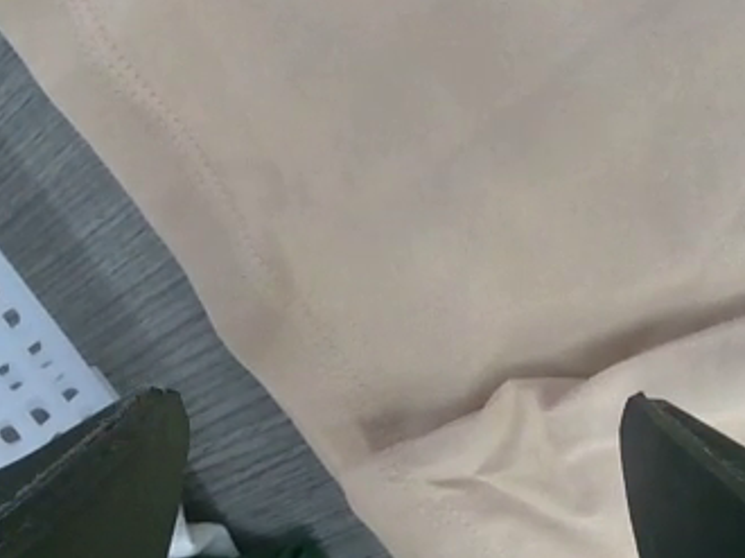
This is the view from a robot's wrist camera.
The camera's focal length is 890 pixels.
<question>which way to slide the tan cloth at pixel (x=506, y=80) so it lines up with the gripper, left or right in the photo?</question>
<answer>left</answer>
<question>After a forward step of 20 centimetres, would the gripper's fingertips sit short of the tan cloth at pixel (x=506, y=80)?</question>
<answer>nope</answer>
